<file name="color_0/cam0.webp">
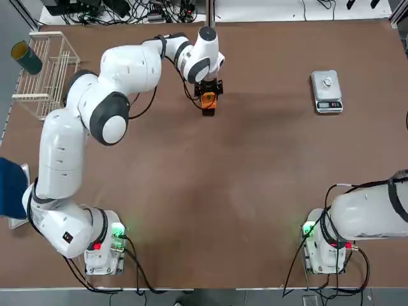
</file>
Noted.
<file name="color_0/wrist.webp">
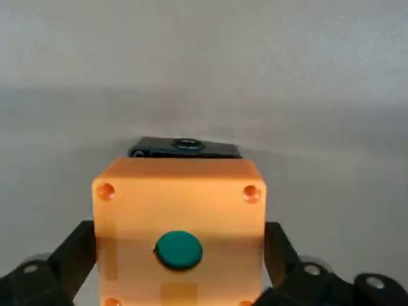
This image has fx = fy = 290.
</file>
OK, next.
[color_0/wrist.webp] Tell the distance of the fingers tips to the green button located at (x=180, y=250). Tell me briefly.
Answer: approx 3 centimeters
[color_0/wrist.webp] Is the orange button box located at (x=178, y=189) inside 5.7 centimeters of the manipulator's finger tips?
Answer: yes
